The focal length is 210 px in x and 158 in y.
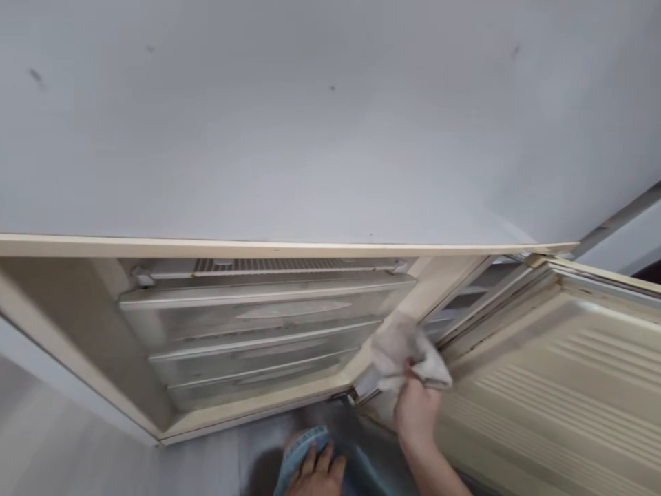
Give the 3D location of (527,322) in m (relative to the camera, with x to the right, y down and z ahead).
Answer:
(0.235, 0.118, 0.265)

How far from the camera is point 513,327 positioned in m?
0.278

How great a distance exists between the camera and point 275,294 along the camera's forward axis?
0.266 m

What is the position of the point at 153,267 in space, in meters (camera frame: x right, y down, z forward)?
(-0.212, 0.031, 0.245)

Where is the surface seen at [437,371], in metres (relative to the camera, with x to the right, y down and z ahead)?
(0.141, 0.217, 0.287)

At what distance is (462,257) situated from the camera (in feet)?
1.021

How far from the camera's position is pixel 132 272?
22.0 cm

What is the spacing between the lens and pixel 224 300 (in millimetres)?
238

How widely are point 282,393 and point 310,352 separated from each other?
251mm

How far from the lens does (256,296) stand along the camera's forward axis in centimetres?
25.5

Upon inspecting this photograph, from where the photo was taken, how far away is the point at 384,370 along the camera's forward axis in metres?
0.363

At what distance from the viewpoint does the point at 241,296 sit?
248 millimetres

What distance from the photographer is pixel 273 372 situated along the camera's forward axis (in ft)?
1.461
